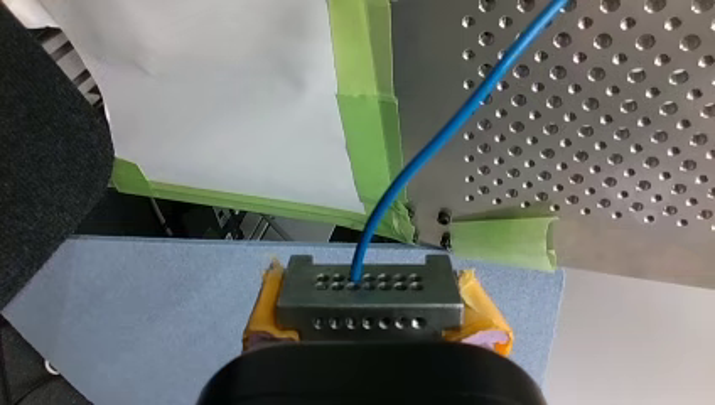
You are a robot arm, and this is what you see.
### Depth reading at pixel (353, 215)? Answer in a sentence.
That's 45.9 cm.

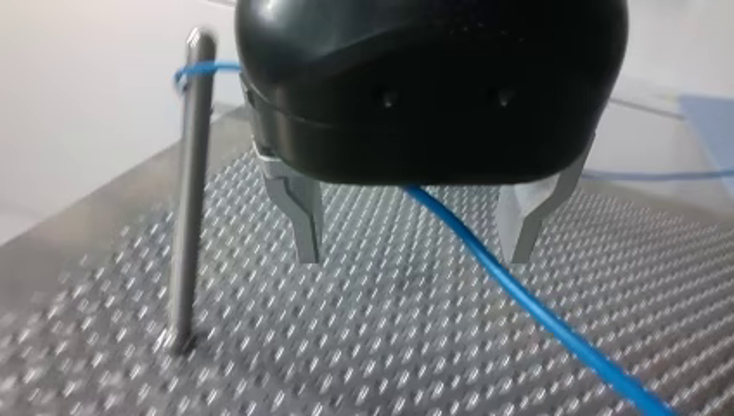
### Depth reading at the wrapped post at (189, 191)? Answer in a sentence.
That's 24.0 cm.

